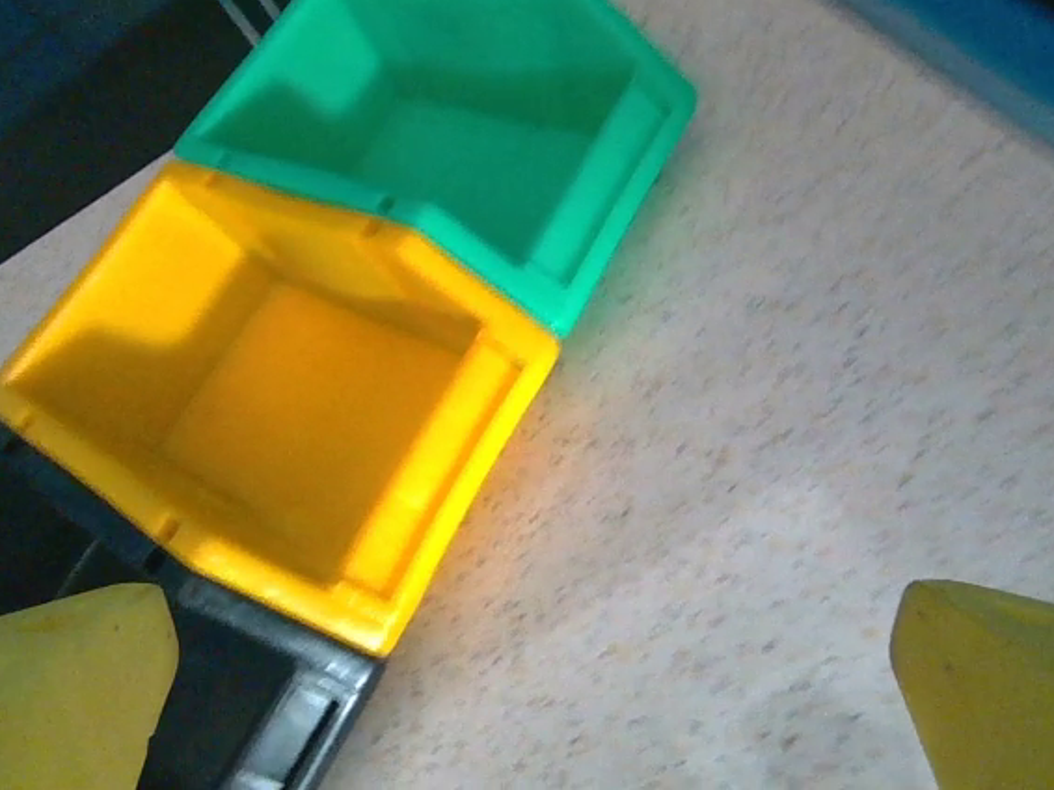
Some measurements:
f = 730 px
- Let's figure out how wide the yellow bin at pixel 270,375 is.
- 0.120 meters
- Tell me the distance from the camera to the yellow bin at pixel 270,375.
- 0.334 meters
